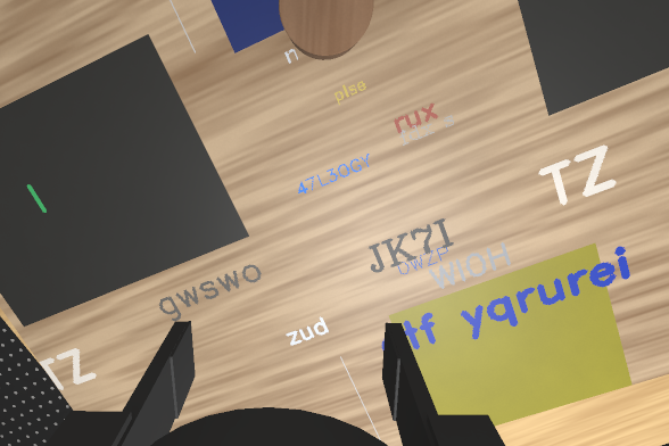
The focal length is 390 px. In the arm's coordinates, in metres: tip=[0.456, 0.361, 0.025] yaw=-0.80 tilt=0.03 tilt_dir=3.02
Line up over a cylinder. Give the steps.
Cylinder: pixel (325, 5)
Spot straight below the gripper: (298, 260)
Error right in the picture ≈ 0.012 m
Error up in the picture ≈ 0.118 m
Picture right, in the arm's axes = (cos(yaw), sin(yaw)) = (cos(-0.80), sin(-0.80)) = (0.697, -0.717)
Picture up, in the arm's axes = (-sin(yaw), cos(yaw)) = (0.717, 0.697)
Move = error right × picture right + error up × picture up = 0.012 × (0.697, -0.717) + 0.118 × (0.717, 0.697) = (0.093, 0.074) m
Target = tip + move = (0.456, 0.361) + (0.093, 0.074) = (0.549, 0.435) m
Distance to move = √(0.093² + 0.074²) = 0.119 m
Lined up before the move (within 0.02 m)? 0.119 ≥ 0.02, so no
